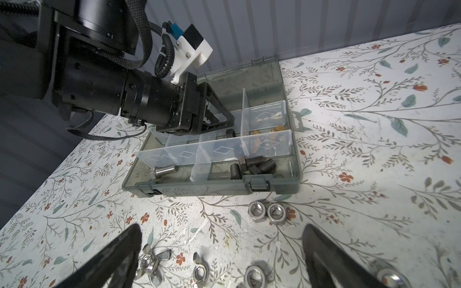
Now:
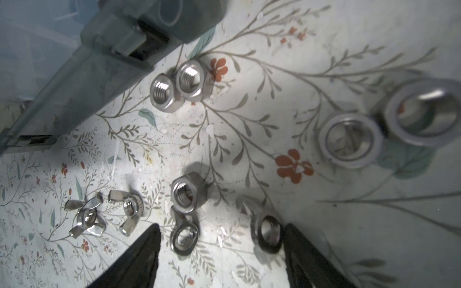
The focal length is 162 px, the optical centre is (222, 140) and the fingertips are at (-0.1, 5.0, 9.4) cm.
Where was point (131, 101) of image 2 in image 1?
[227, 202]
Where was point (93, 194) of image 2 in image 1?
[163, 248]
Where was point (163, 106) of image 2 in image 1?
[255, 217]
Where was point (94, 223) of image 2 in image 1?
[154, 274]
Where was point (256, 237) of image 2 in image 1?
out of view
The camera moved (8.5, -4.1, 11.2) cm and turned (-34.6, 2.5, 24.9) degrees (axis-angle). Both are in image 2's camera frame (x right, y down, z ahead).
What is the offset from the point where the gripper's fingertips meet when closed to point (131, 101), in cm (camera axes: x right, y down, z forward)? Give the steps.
Match in image 1: (227, 202)
Lens distortion: small
Without the rotation = (227, 202) rotated by (34.6, -2.5, -24.9) degrees = (224, 98)
Parallax in x = 224 − 131 = 93 px
Pixels from centre = 224 − 222 = 2 px
Depth = (focal length × move right − pixels from centre × move ahead) / parallax = (162 × 8.5 − 2 × 11.2) / 93 = (1377 − 22.4) / 93 = 1354.6 / 93 = 14.6 cm
Right of the camera ≈ -8.1 cm
Down from the camera ≈ -3.2 cm
From the fingertips = (right, down, depth) − fingertips = (-8.1, -3.2, 14.6) − (-0.1, 5.0, 9.4) = (-8.0, -8.2, 5.2) cm
Would closing now pinch that exact spot? no
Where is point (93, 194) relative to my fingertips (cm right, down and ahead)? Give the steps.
Match in image 1: (163, 248)
Lens distortion: small
Without the rotation = (163, 248) rotated by (34.6, -2.5, -24.9) degrees = (190, 153)
Parallax in x = 190 − 93 = 97 px
Pixels from centre = 190 − 222 = -32 px
Depth = (focal length × move right − pixels from centre × move ahead) / parallax = (162 × 8.5 − (-32) × 11.2) / 97 = (1377 − (-358.4)) / 97 = 1735.4 / 97 = 17.9 cm
Right of the camera ≈ -14.2 cm
Down from the camera ≈ 5.6 cm
From the fingertips = (right, down, depth) − fingertips = (-14.2, 5.6, 17.9) − (-0.1, 5.0, 9.4) = (-14.1, 0.6, 8.5) cm
Would closing now pinch that exact spot? no
